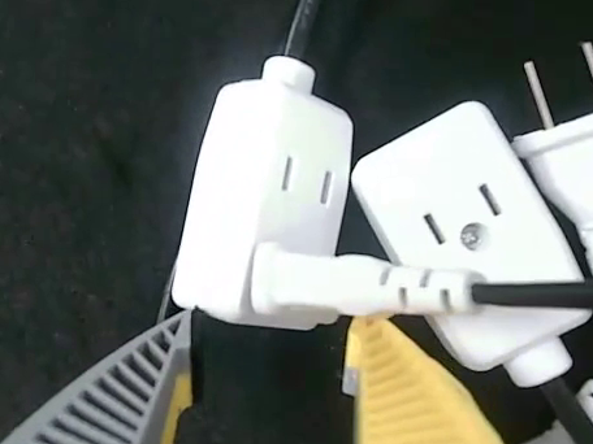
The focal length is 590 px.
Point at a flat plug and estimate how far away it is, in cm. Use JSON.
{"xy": [347, 282], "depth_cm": 10.8}
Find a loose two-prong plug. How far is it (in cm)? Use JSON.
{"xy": [588, 173], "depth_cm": 12.6}
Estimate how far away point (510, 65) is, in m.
0.138
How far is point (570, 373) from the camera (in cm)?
13.2
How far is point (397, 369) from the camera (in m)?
0.100
